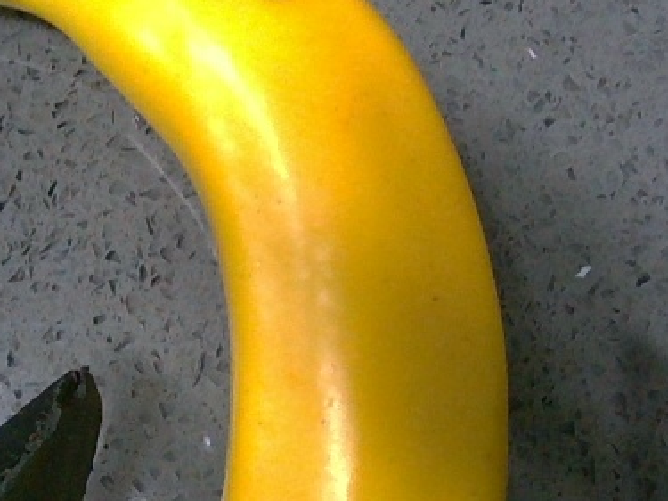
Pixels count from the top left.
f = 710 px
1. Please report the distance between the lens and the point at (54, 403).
Its depth is about 9.0 cm.
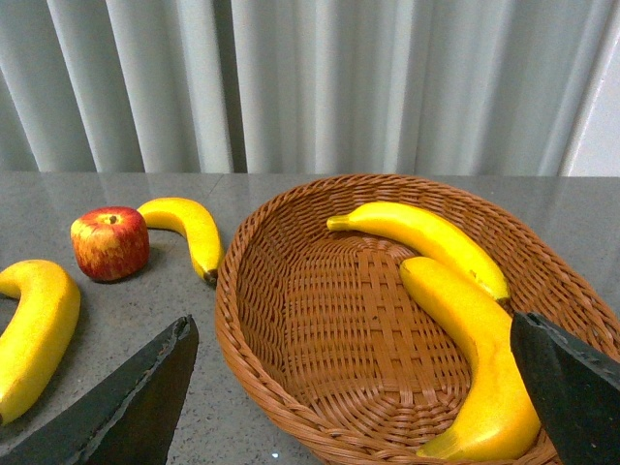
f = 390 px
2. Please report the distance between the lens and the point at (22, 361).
Its depth is about 25.2 cm.
